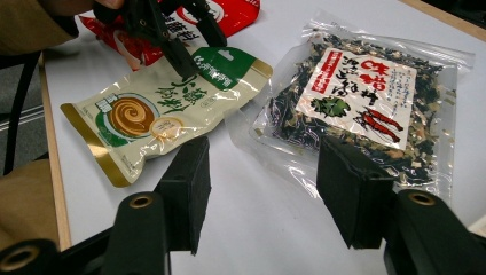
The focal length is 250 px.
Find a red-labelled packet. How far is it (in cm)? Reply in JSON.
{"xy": [235, 13], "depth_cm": 36.6}
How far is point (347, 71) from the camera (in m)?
0.267
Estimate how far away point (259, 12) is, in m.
0.378
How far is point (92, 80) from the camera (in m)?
0.292
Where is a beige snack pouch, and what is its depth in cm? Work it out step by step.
Pixel: (157, 109)
Opposite edges: (90, 148), (238, 49)
Apparent size = √((238 - 90)² + (148 - 49)²) = 178 px
Real size ≈ 17.5 cm
Depth = focal length · real size / apparent size = 250 · 17.5 / 178 = 24.6 cm
